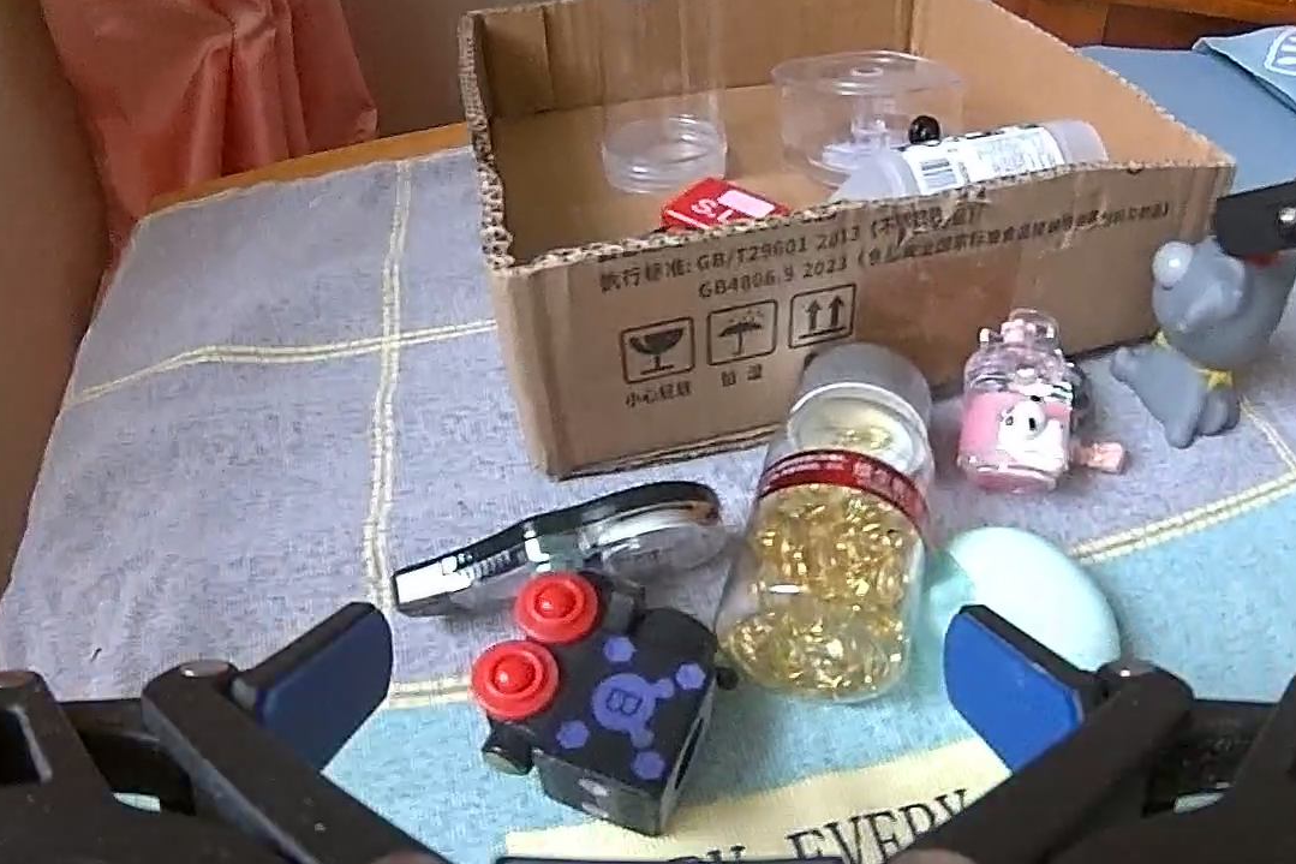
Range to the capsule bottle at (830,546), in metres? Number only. 0.199
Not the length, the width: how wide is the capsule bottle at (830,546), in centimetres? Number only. 4.3
